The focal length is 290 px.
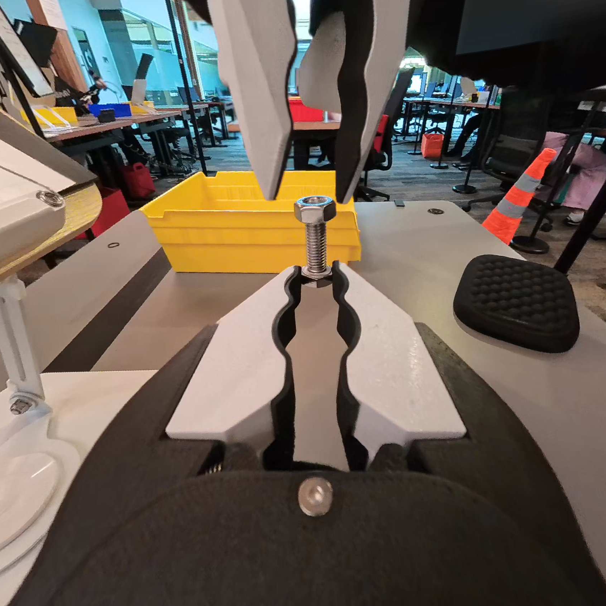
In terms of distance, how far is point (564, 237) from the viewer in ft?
6.72

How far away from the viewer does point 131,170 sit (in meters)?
2.94

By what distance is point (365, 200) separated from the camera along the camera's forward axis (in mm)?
2486

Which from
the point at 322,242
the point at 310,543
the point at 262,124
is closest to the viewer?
the point at 310,543

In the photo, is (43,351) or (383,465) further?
(43,351)

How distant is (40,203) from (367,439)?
208 mm

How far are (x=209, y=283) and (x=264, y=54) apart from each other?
36.0 centimetres

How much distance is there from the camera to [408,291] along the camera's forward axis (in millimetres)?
388

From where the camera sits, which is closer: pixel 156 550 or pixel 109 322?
pixel 156 550

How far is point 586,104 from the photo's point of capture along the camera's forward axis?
1.65 metres

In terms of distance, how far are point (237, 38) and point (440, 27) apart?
17.3 cm

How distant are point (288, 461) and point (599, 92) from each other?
0.70 meters

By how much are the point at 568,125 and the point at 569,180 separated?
511 mm

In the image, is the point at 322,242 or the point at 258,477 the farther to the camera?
the point at 322,242

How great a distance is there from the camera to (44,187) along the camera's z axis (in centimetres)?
19.0

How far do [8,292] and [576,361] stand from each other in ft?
1.54

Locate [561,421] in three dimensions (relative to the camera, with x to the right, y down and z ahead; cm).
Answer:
(21.6, 9.9, 23.0)

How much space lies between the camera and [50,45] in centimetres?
179.9

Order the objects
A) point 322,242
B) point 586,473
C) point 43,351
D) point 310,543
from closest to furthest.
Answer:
point 310,543 < point 322,242 < point 586,473 < point 43,351

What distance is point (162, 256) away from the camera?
499mm

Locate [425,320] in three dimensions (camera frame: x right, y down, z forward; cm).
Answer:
(14.9, 2.0, 33.9)

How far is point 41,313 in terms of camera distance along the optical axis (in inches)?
15.21

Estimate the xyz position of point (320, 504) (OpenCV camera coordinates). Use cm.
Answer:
(0.3, 3.7, 5.3)
